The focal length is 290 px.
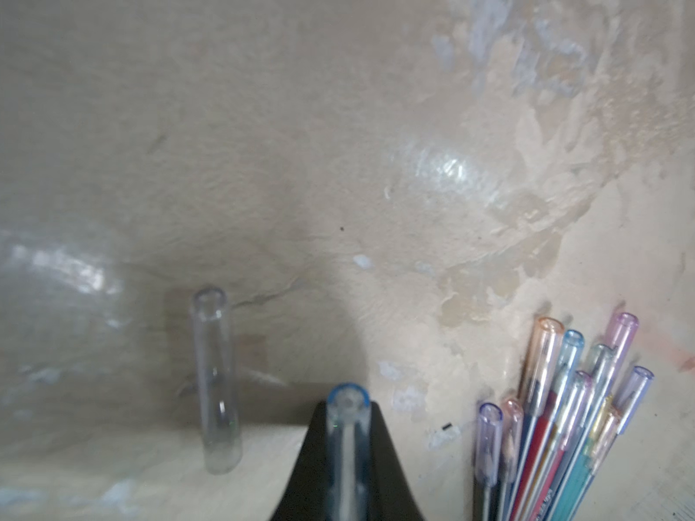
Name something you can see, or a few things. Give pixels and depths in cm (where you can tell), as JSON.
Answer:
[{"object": "blue-rimmed cap", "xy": [349, 402], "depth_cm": 9.2}, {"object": "loose clear cap", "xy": [216, 382]}]

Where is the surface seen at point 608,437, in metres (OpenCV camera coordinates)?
(0.173, 0.110, 0.193)

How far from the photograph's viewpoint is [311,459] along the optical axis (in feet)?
0.227

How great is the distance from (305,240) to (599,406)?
8.07 inches

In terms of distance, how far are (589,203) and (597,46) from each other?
50mm

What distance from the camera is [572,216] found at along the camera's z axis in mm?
109

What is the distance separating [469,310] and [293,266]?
0.221 feet

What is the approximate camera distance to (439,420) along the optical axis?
0.400 feet

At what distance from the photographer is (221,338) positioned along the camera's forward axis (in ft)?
0.241

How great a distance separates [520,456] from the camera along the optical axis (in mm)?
152

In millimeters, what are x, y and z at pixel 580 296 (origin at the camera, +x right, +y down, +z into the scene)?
(105, 15, 130)

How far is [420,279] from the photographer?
92 mm

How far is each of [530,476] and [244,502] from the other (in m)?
0.156

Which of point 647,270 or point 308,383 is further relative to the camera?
point 647,270

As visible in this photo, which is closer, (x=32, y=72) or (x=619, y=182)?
(x=32, y=72)

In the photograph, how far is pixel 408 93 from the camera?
7.0cm

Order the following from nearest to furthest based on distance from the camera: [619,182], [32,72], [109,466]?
1. [32,72]
2. [109,466]
3. [619,182]

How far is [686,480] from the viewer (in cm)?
40.0
